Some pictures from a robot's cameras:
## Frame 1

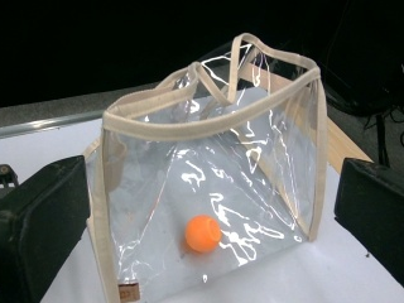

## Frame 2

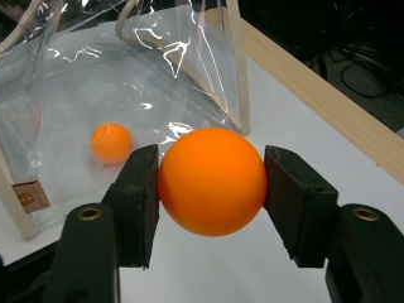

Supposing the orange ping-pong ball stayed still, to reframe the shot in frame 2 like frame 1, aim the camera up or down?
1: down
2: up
2
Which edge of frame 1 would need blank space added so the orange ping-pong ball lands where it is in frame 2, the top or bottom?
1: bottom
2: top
1
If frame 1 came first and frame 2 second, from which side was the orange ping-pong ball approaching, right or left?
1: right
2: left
1
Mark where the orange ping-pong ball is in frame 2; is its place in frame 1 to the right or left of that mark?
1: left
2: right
2
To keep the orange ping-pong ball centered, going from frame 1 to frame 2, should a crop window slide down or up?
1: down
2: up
2
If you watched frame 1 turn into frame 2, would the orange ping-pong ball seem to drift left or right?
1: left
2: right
1
